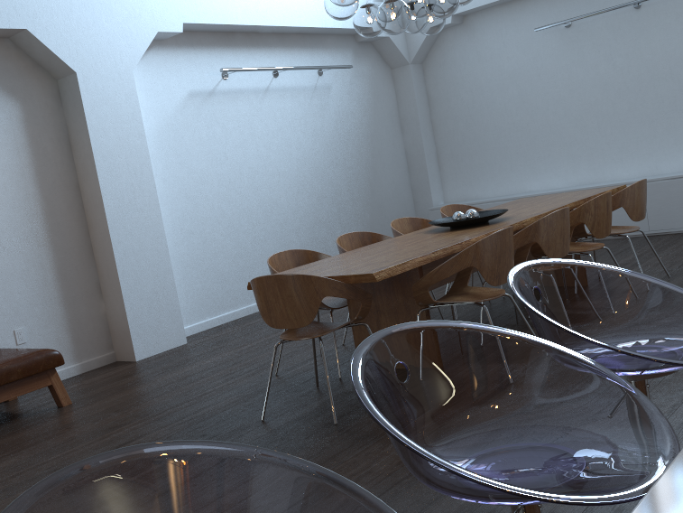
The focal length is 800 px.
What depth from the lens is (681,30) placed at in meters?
8.93

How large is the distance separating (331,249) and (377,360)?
8250 mm

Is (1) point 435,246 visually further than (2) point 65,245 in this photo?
No

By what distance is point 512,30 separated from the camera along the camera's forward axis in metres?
10.1

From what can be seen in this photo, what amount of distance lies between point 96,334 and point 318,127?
3.93 metres

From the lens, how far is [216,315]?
8.14 meters

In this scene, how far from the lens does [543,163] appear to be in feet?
33.4

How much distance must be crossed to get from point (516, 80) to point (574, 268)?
8.59 meters

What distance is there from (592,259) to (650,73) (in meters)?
4.37

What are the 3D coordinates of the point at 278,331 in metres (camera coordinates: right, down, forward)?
(-0.58, 0.68, 7.25)

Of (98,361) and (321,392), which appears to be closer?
(321,392)

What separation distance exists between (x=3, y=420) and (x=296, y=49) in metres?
5.56

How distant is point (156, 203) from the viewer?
23.8 feet

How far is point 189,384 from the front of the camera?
5.75 m

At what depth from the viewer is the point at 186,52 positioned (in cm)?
807

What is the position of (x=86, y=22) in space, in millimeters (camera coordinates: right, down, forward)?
(-2203, -2021, 6811)

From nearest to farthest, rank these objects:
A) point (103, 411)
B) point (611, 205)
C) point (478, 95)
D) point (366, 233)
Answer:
point (103, 411) → point (611, 205) → point (366, 233) → point (478, 95)

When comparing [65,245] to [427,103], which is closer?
[65,245]

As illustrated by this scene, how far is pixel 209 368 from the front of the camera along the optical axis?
6.18m

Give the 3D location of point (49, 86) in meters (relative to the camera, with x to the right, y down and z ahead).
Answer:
(-2.53, -1.47, 6.82)

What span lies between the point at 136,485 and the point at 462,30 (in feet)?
33.4

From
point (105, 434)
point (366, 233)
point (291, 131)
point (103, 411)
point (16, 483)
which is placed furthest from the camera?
point (291, 131)

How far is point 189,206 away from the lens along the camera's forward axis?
7.95m
